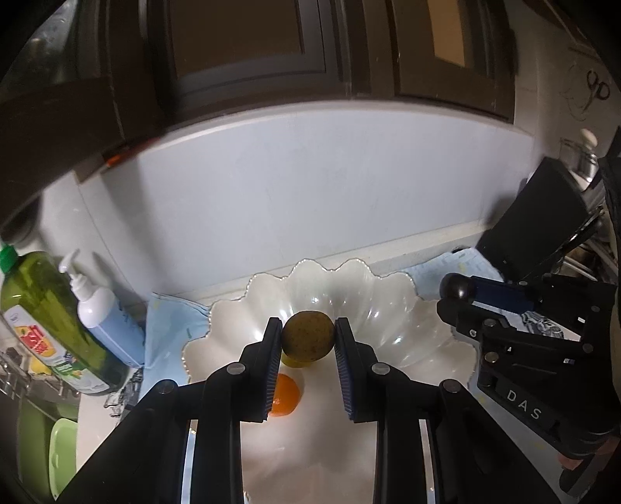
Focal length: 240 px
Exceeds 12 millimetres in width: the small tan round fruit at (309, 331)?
yes
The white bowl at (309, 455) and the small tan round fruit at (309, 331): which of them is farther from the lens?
the white bowl
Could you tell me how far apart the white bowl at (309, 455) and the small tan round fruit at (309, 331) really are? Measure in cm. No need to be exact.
16 centimetres
